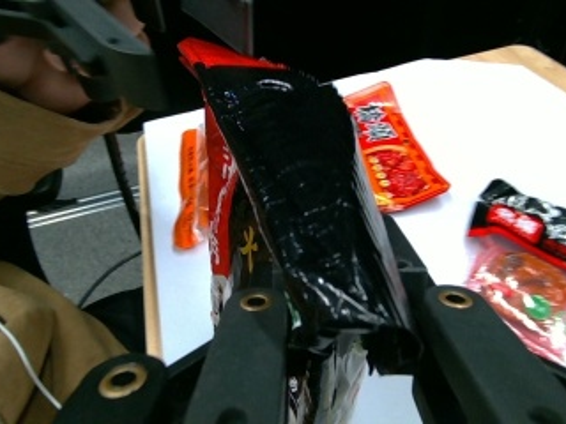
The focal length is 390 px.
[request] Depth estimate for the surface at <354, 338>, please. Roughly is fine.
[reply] It's about 0.07 m away.
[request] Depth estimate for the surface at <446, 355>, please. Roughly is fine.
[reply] It's about 0.06 m away.
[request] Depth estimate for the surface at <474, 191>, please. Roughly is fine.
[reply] It's about 0.36 m away.
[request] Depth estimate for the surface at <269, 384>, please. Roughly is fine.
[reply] It's about 0.05 m away.
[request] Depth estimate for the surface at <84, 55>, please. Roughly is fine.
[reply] It's about 0.14 m away.
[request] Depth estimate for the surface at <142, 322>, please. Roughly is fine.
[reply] It's about 0.37 m away.
